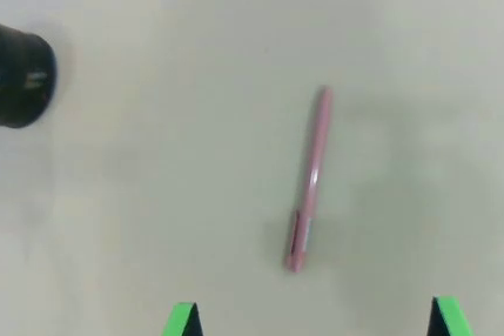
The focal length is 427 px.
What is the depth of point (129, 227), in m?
0.315
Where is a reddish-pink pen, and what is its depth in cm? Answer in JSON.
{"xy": [313, 182], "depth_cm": 31.2}
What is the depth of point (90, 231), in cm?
31.4
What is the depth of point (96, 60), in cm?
29.9
